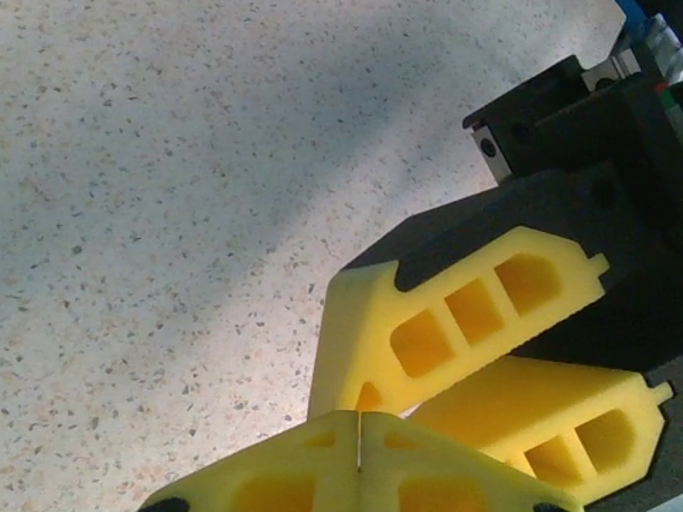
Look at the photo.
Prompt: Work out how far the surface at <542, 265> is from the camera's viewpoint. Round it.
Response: About 10 cm

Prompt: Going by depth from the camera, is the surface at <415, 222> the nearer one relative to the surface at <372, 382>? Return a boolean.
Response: False

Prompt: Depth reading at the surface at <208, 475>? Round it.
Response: About 7 cm

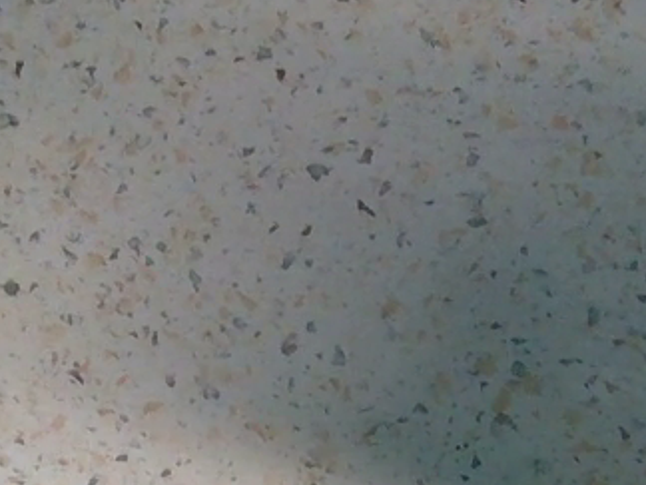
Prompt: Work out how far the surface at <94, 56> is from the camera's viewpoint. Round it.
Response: About 17 cm

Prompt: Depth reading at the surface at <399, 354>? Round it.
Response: About 15 cm

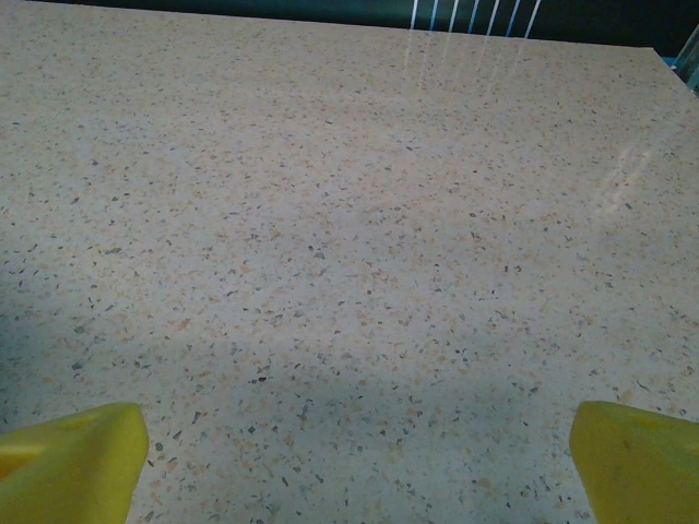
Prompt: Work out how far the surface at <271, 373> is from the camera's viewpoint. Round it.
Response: About 17 cm

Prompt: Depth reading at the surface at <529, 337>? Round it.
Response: About 19 cm

